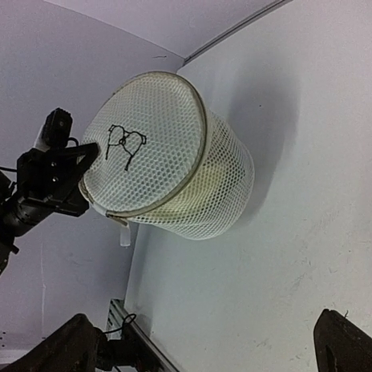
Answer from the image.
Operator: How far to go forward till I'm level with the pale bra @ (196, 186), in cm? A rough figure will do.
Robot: roughly 18 cm
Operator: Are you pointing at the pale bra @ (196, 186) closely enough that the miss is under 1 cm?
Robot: no
